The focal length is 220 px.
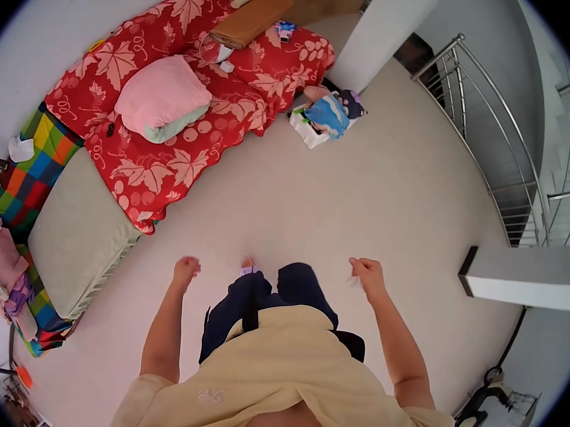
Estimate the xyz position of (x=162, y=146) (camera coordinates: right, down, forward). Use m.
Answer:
(-0.584, -0.327, 0.898)

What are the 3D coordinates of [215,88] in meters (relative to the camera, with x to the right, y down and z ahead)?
(-0.365, -0.675, 0.990)

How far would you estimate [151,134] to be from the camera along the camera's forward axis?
2.498ft

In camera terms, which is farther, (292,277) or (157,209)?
(157,209)

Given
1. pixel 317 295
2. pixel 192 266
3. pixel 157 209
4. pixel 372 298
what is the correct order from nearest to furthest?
pixel 372 298 < pixel 192 266 < pixel 317 295 < pixel 157 209

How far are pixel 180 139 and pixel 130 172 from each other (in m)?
0.302

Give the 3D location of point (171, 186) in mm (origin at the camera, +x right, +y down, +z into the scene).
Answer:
(-551, -134, 956)

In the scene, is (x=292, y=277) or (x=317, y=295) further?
(x=292, y=277)

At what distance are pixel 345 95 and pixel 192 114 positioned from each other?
97.2cm

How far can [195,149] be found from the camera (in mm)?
944

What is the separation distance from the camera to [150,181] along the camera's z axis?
87.4 centimetres

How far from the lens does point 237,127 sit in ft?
3.484

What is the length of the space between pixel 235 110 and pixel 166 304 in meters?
0.923

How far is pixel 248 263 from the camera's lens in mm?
1305

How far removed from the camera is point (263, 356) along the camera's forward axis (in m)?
0.263

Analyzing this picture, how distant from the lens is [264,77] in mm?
968

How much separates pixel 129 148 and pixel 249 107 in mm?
652

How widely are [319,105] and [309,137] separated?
23.0cm

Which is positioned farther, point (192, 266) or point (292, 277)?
point (292, 277)

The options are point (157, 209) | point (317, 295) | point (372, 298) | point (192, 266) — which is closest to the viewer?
point (372, 298)

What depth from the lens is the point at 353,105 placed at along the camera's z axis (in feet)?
4.049

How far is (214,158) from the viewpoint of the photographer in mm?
1133

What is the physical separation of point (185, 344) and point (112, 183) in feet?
3.673
